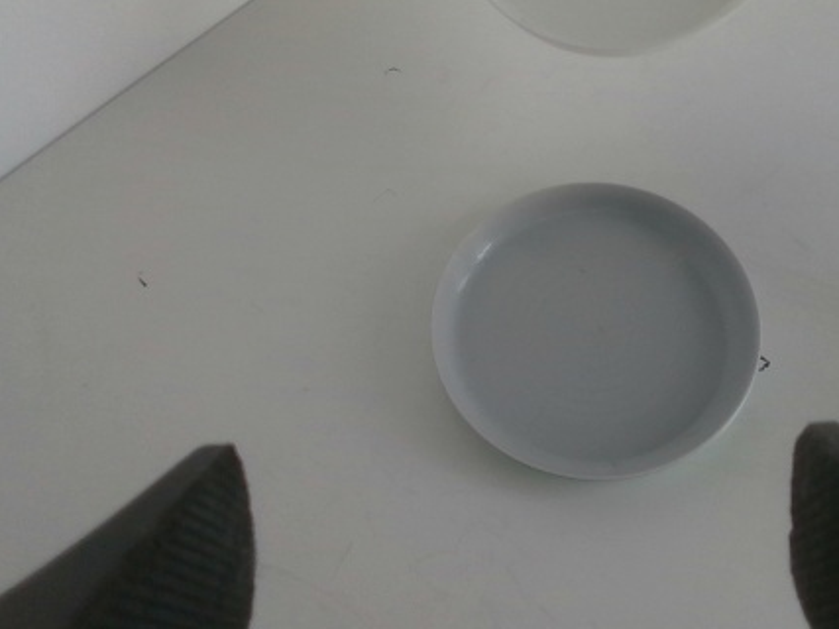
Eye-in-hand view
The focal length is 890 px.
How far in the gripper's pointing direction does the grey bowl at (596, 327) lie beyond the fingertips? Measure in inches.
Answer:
Roughly 14.9 inches
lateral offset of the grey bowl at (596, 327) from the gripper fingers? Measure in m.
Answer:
Right: 0.054 metres
